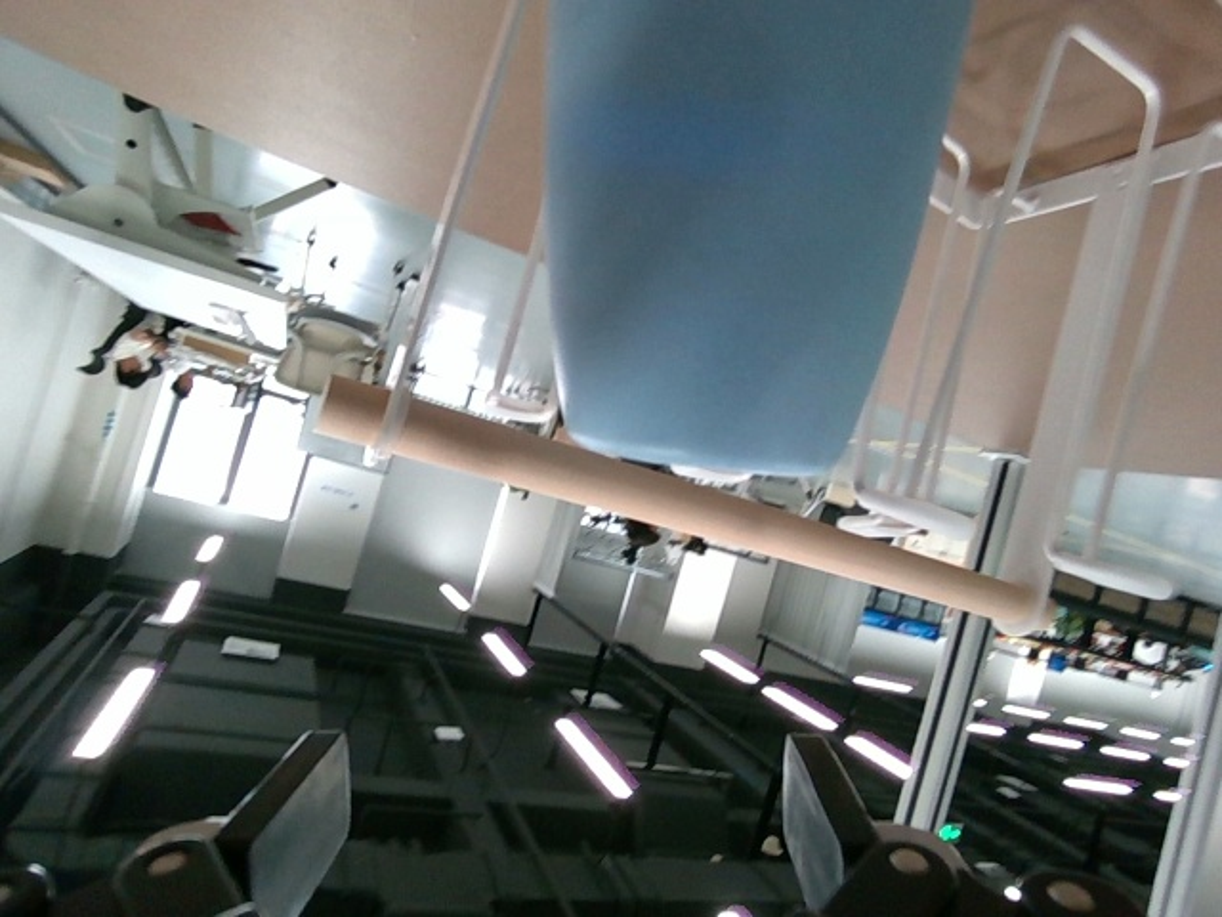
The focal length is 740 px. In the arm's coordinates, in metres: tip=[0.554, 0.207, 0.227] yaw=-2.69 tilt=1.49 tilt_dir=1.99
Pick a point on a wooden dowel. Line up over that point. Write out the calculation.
Wooden dowel: at (573, 474)
Spot straight below the gripper: (686, 334)
Error right in the picture ≈ -0.017 m
Error up in the picture ≈ -0.019 m
Picture right, in the arm's axes = (cos(yaw), sin(yaw)) = (cos(-2.69), sin(-2.69)) = (-0.900, -0.436)
Picture up, in the arm's axes = (-sin(yaw), cos(yaw)) = (0.436, -0.900)
Move = error right × picture right + error up × picture up = -0.017 × (-0.900, -0.436) + (-0.019) × (0.436, -0.900) = (0.007, 0.025) m
New position = tip + move = (0.554, 0.207) + (0.007, 0.025) = (0.561, 0.232) m
Length of the move = √(0.007² + 0.025²) = 0.026 m
Already lined up (within 0.02 m)? 0.026 ≥ 0.02, so no
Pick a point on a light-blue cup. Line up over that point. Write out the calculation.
Light-blue cup: at (755, 230)
Spot straight below the gripper: (686, 334)
Error right in the picture ≈ 0.008 m
Error up in the picture ≈ 0.005 m
Picture right, in the arm's axes = (cos(yaw), sin(yaw)) = (cos(-2.69), sin(-2.69)) = (-0.900, -0.436)
Picture up, in the arm's axes = (-sin(yaw), cos(yaw)) = (0.436, -0.900)
Move = error right × picture right + error up × picture up = 0.008 × (-0.900, -0.436) + 0.005 × (0.436, -0.900) = (-0.005, -0.008) m
New position = tip + move = (0.554, 0.207) + (-0.005, -0.008) = (0.549, 0.199) m
Length of the move = √((-0.005)² + (-0.008)²) = 0.009 m
Already lined up (within 0.02 m)? 0.009 < 0.02, so yes
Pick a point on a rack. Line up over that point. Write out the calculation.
Rack: at (1089, 363)
Spot straight below the gripper: (686, 334)
Error right in the picture ≈ 0.142 m
Error up in the picture ≈ -0.094 m
Picture right, in the arm's axes = (cos(yaw), sin(yaw)) = (cos(-2.69), sin(-2.69)) = (-0.900, -0.436)
Picture up, in the arm's axes = (-sin(yaw), cos(yaw)) = (0.436, -0.900)
Move = error right × picture right + error up × picture up = 0.142 × (-0.900, -0.436) + (-0.094) × (0.436, -0.900) = (-0.169, 0.023) m
New position = tip + move = (0.554, 0.207) + (-0.169, 0.023) = (0.385, 0.230) m
Length of the move = √((-0.169)² + 0.023²) = 0.171 m
Already lined up (within 0.02 m)? 0.171 ≥ 0.02, so no
